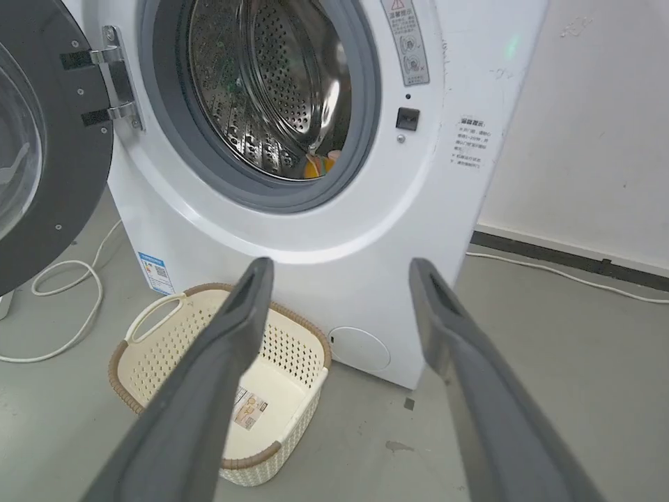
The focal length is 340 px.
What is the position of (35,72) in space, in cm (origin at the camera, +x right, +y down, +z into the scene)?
(-35.8, -21.4, 38.5)

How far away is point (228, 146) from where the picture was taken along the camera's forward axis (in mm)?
585

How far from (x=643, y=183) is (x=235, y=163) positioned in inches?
34.64

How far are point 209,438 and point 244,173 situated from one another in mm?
557

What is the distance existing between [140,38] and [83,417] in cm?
61.3

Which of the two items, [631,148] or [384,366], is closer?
[384,366]

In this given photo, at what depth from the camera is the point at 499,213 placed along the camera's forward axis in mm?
920

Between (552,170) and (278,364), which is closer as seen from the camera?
(278,364)

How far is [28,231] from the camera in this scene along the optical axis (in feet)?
1.452

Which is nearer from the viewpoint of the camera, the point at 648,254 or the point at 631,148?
the point at 631,148

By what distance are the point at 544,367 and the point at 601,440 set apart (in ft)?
0.489

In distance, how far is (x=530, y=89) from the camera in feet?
2.422

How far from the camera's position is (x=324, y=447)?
55.6 cm

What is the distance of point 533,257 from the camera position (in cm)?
94.1

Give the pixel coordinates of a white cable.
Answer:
(101, 295)

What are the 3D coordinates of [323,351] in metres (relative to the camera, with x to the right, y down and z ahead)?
(-0.018, 0.157, 0.529)

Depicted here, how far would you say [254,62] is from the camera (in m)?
0.781

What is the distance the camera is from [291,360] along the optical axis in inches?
24.55
